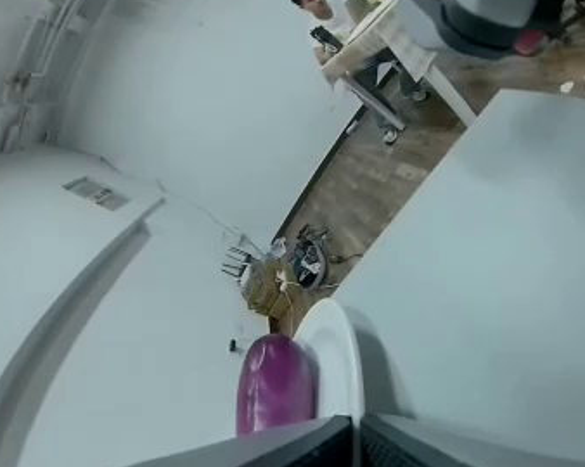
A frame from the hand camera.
Q: I'd like to know how much farther the spot at (118, 218) is than the spot at (514, 137) from where the camera is.
[1] 10.6 feet
[2] 2.9 feet
[3] 6.8 feet
[4] 4.4 feet
A: 3
Q: Using depth, how far is the spot at (217, 403) from the spot at (310, 248)?
[1] 4.1 feet
[2] 1.9 feet
A: 1
Q: Which of the spot at (319, 95) and the spot at (310, 248) is at the greater distance from the camera?
[1] the spot at (319, 95)
[2] the spot at (310, 248)
A: 1
Q: I'm trying to figure out if the spot at (217, 403) or the spot at (478, 391) is closer to the camera. Which?
[1] the spot at (217, 403)
[2] the spot at (478, 391)
A: 2
Q: Kindly provide the distance between the spot at (514, 137) and the spot at (118, 218).
[1] 8.7 feet
[2] 12.5 feet
A: 1
Q: distance the spot at (478, 391) and the spot at (544, 251)
A: 0.2 feet
